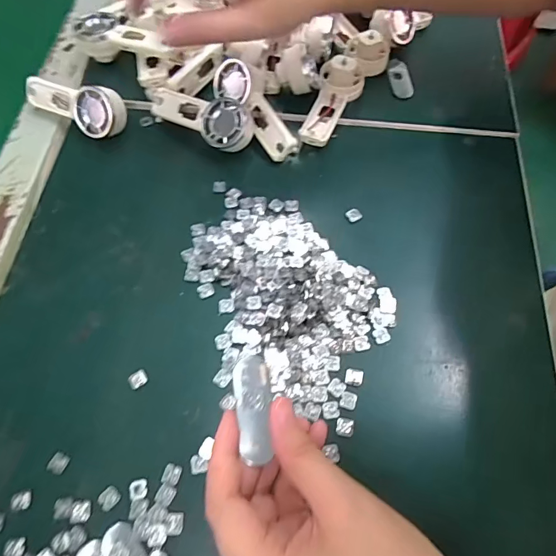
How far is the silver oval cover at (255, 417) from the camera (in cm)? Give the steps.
Opposite edges: (248, 354), (259, 466)
Physical span ≈ 5.6 cm
Apparent span = √((259 - 248)² + (466 - 354)²) = 113 px
Focal length ≈ 430 px
Distance from the camera = focal length · physical span / apparent span = 430 · 5.6 / 113 = 21.3 cm
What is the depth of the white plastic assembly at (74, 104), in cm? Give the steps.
Opposite edges: (27, 101), (127, 116)
Physical span ≈ 8.9 cm
Apparent span = √((127 - 27)² + (116 - 101)²) = 101 px
Distance from the camera = focal length · physical span / apparent span = 430 · 8.9 / 101 = 37.9 cm
